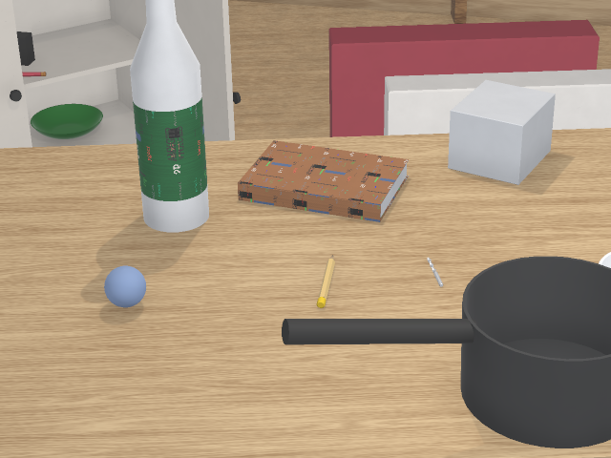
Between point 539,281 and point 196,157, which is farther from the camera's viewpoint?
point 196,157

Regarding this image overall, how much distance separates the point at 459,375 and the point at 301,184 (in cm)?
37.9

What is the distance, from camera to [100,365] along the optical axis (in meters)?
1.24

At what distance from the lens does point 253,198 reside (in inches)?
59.56

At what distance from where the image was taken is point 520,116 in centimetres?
152.2

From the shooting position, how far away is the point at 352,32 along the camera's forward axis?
3108mm

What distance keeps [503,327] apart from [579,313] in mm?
74

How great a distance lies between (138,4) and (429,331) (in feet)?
7.21

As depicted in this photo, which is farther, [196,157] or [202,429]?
[196,157]

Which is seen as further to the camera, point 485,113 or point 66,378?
point 485,113

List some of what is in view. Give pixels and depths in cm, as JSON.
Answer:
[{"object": "box", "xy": [500, 131], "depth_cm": 152.0}, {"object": "book", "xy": [324, 180], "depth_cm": 151.1}]

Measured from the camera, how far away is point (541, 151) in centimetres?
158.7

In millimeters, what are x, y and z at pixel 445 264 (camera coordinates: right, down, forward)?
(151, 39, 1386)

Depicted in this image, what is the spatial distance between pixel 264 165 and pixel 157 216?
0.541 ft

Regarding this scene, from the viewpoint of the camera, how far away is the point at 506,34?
308.0cm

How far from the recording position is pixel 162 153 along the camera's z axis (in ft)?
4.62

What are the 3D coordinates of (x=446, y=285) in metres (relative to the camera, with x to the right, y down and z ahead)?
(0.148, 0.060, 1.349)

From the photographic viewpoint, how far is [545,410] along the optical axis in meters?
1.10
